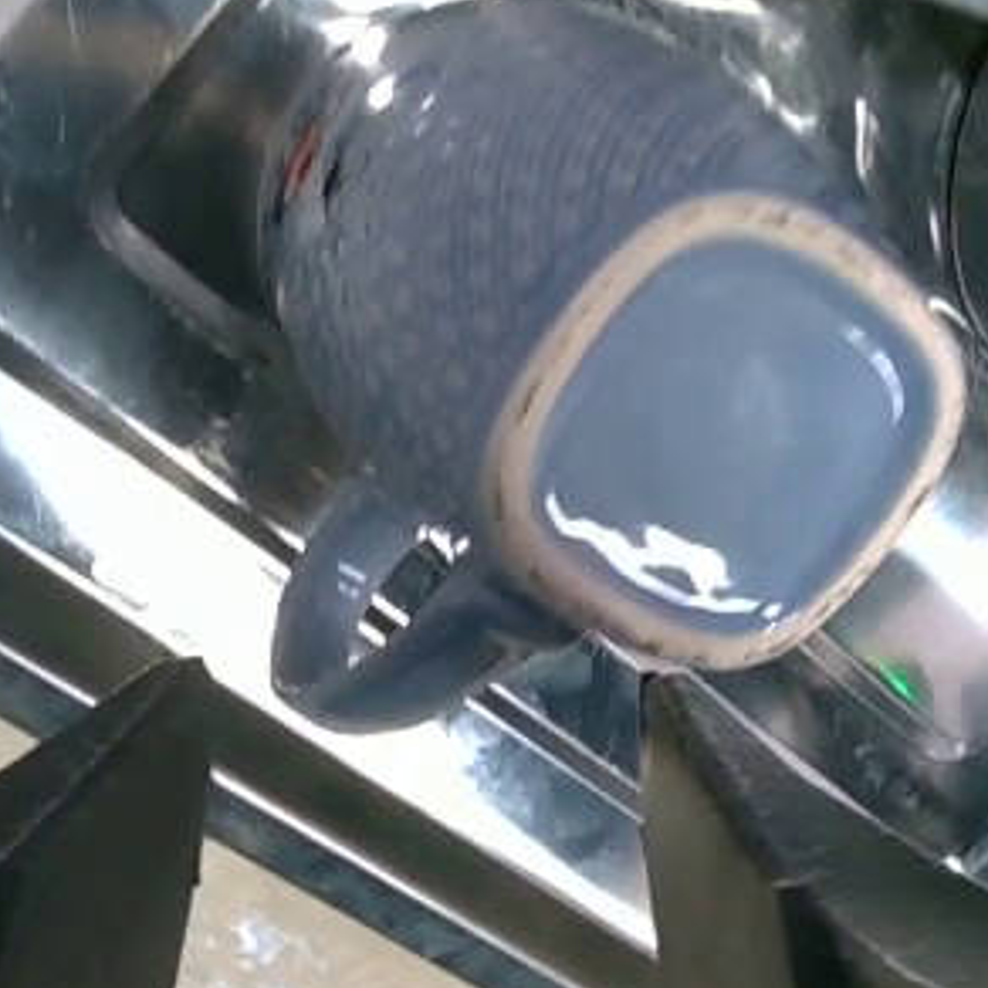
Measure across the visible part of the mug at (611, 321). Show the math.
Actual size ≈ 6.4 cm
Opposite edges: (604, 16), (620, 652)
Size in the image = √((620 − 604)² + (652 − 16)²) = 636 px
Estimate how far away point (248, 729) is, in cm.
21.7
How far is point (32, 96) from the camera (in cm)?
17.3
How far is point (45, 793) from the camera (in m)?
0.102
